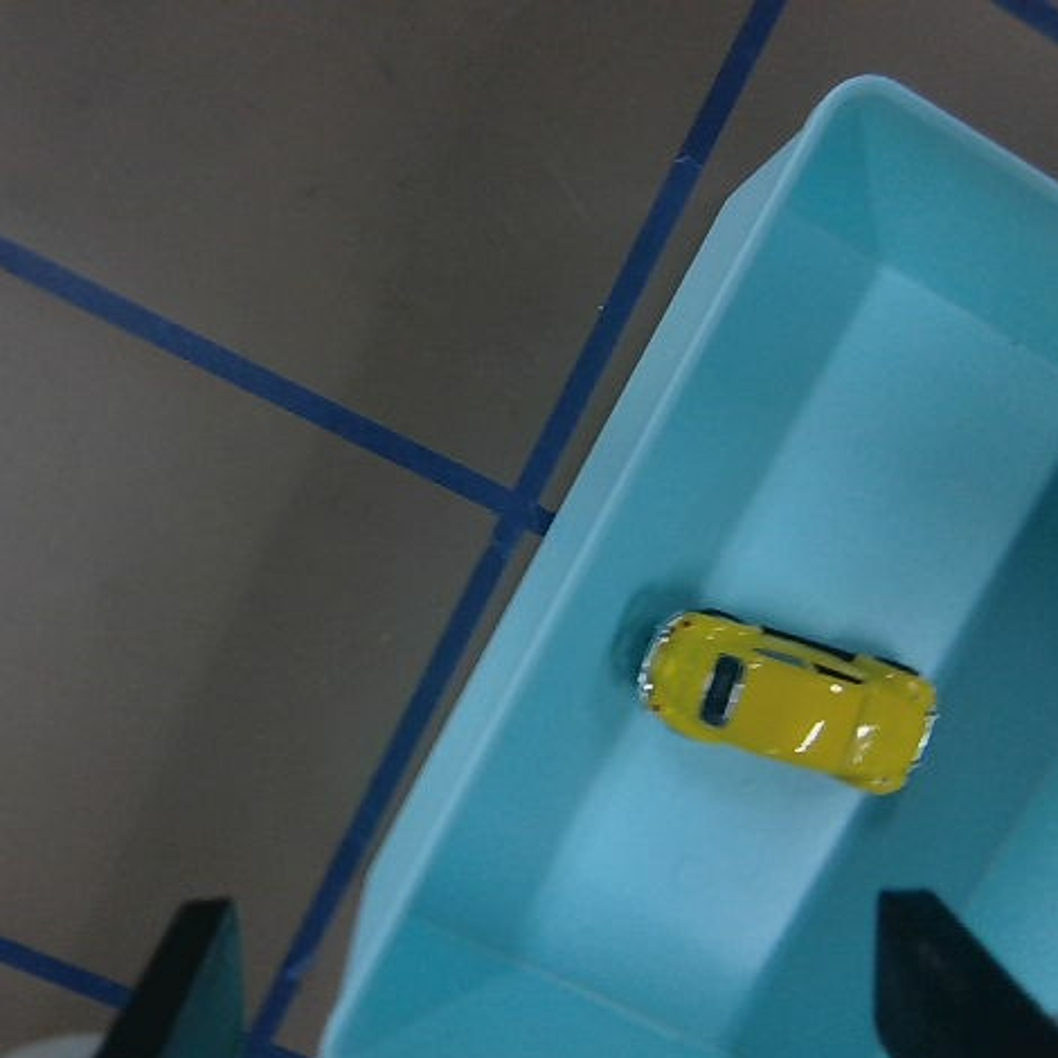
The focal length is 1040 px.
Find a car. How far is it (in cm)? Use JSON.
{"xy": [779, 696], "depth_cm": 36.7}
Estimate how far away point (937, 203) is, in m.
0.319
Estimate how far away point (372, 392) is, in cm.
37.8
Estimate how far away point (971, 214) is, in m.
0.316
